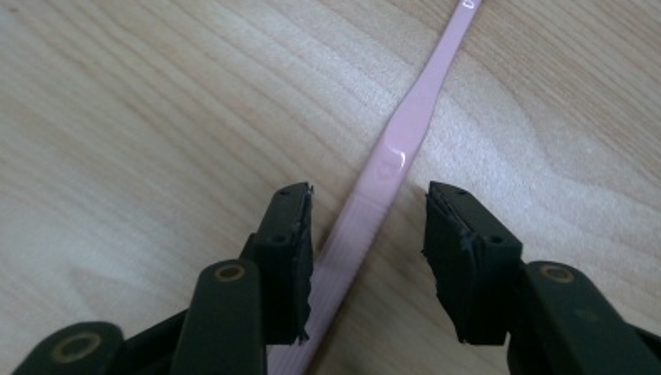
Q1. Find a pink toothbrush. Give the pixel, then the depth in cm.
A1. (385, 169), 11.6 cm

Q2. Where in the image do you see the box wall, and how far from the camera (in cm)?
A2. Not in the image

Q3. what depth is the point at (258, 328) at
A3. 5.6 cm

